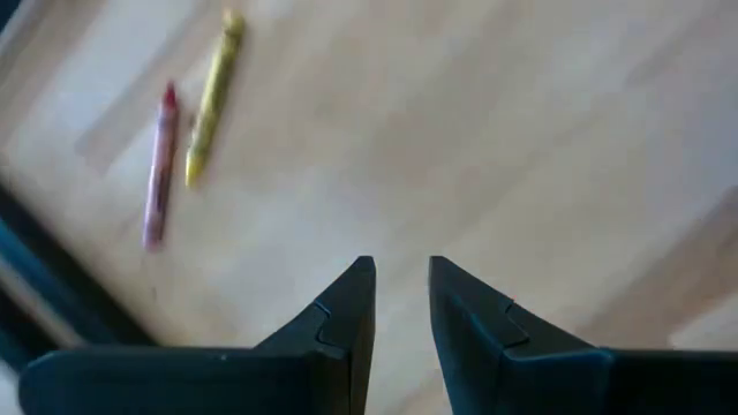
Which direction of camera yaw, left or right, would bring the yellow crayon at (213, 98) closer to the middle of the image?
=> left
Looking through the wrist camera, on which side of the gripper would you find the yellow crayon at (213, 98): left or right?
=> left
